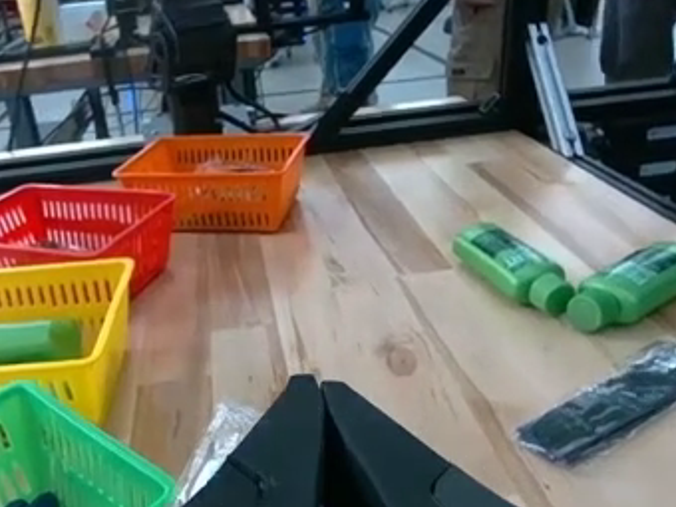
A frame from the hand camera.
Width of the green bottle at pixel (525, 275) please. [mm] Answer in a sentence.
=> The physical width of the green bottle at pixel (525, 275) comes out to 41 millimetres.
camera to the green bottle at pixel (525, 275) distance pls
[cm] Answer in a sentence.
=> The camera sees the green bottle at pixel (525, 275) at a depth of 46.5 centimetres.
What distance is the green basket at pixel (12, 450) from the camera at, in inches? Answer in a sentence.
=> The green basket at pixel (12, 450) lies at roughly 13.0 inches from the camera.
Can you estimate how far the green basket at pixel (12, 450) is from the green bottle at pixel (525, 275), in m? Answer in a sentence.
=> The direct distance between the green bottle at pixel (525, 275) and the green basket at pixel (12, 450) works out to 0.361 metres.
